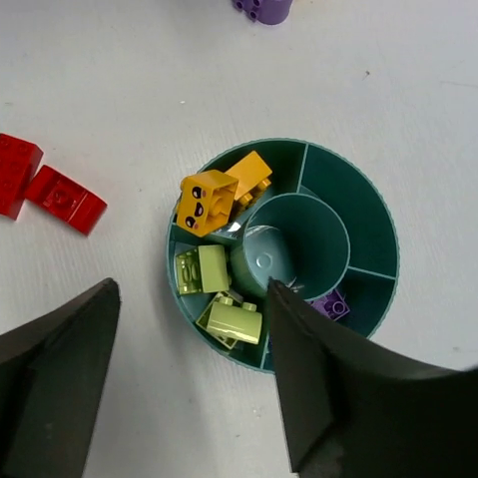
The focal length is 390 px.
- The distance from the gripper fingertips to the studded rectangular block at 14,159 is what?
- 24.1 cm
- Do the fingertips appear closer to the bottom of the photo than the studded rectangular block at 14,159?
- yes
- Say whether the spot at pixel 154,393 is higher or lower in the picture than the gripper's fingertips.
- lower
